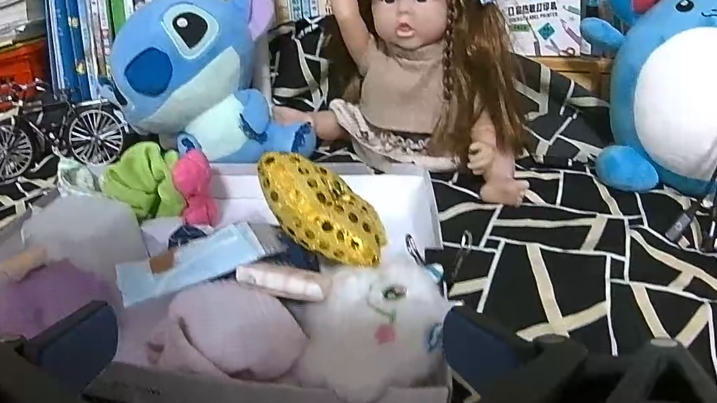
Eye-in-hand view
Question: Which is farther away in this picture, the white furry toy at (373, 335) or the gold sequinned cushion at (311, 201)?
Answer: the gold sequinned cushion

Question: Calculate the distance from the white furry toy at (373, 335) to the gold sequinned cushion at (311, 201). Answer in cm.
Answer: approximately 7.9 centimetres

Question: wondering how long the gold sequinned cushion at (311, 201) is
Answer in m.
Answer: approximately 0.084 metres

